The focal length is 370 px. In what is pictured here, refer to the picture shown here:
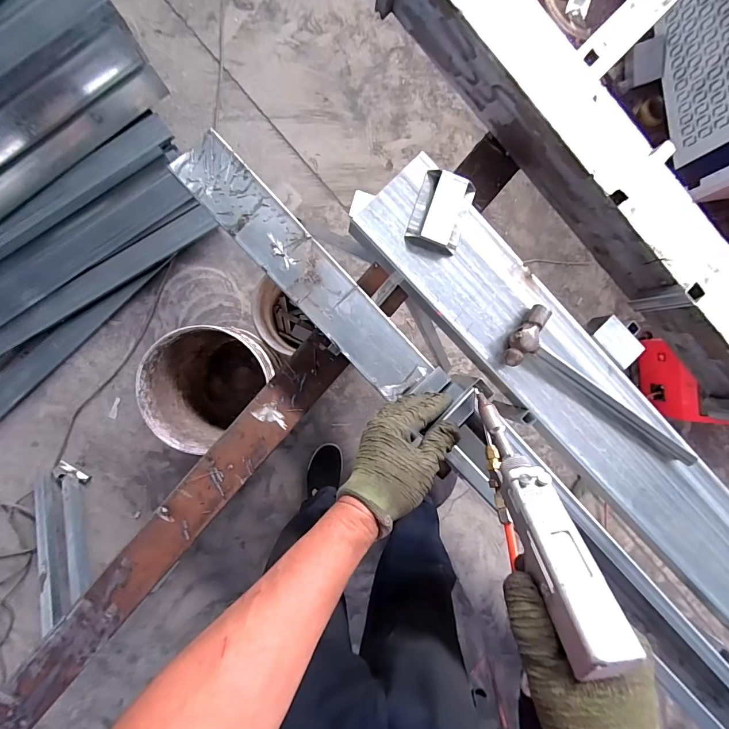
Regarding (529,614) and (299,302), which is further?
(299,302)

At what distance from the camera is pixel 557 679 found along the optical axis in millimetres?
251

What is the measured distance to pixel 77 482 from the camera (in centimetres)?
114.9

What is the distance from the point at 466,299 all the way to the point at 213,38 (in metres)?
1.233

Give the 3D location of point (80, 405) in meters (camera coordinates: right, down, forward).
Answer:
(-0.900, 0.130, 1.188)

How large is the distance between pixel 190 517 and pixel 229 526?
2.389 ft

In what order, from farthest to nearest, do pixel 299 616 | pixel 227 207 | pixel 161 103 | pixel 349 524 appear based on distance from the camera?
pixel 161 103
pixel 227 207
pixel 349 524
pixel 299 616

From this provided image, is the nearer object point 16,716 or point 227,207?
point 227,207

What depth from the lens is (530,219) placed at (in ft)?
4.167

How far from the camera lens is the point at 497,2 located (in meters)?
0.510

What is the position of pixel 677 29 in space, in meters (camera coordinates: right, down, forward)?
(0.915, -0.981, 1.097)

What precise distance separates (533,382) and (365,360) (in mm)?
256

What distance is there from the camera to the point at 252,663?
0.866 feet

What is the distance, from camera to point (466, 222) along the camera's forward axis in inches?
21.34

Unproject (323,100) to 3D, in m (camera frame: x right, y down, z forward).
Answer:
(-0.130, -0.836, 1.187)

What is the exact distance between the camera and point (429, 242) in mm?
540

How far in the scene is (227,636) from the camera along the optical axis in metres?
0.276

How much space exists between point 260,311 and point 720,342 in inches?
37.21

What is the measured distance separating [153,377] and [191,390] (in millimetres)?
235

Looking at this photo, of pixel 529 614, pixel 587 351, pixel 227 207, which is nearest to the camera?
pixel 529 614

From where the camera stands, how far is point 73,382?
1.178 m

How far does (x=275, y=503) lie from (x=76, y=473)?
613 mm

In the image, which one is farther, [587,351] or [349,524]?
[587,351]
